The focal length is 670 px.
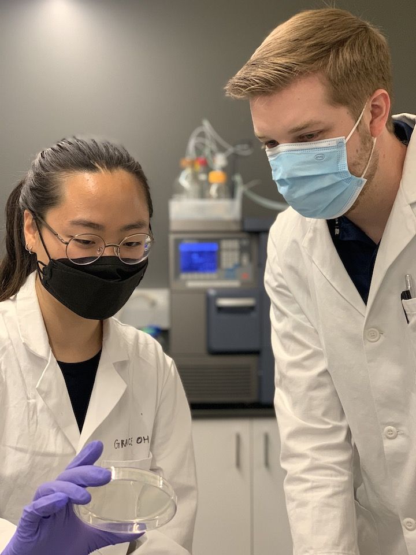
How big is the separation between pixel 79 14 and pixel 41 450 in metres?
2.54

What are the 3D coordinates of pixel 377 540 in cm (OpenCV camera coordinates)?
(34, 53, 135)

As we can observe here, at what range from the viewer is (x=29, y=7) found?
3107mm

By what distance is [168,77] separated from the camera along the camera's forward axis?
3.22 m

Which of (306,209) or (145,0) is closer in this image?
(306,209)

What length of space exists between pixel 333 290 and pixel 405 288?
0.14 meters

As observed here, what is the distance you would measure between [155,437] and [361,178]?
2.12ft

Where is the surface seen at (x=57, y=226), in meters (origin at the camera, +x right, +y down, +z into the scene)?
(-0.28, -0.09, 1.26)

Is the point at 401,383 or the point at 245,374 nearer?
the point at 401,383

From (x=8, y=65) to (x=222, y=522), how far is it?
7.14ft

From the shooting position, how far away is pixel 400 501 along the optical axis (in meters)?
1.27

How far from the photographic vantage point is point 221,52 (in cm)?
322

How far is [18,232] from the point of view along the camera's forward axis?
1.40 metres

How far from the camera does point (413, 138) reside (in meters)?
1.26

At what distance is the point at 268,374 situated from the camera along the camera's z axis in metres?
2.74

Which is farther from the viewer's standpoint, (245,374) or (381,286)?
(245,374)

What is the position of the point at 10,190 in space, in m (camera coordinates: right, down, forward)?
(-0.43, -0.19, 1.45)

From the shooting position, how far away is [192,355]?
2760 millimetres

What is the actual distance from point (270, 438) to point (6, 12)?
2239mm

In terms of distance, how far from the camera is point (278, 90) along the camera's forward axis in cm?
115

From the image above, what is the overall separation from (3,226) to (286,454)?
760 mm
